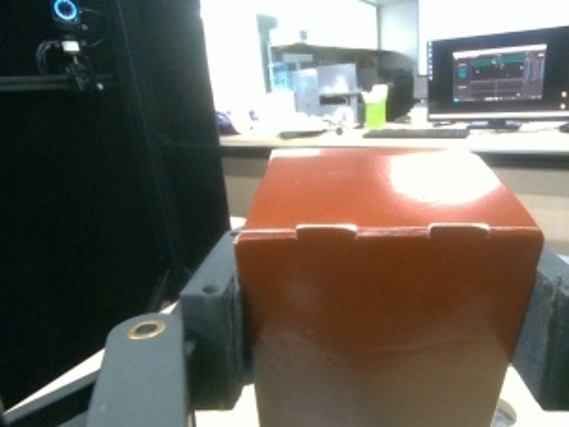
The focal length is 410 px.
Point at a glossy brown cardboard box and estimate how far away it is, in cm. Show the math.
Position in the image: (388, 242)
Edges: (246, 297), (526, 297)
Span in pixels = 526 - 246 = 280 px
Actual span ≈ 5.5 cm
Depth = focal length × actual span / span in pixels = 410 × 5.5 / 280 = 8.1 cm
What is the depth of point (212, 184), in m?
1.46
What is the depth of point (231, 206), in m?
2.10
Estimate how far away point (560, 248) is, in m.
1.52
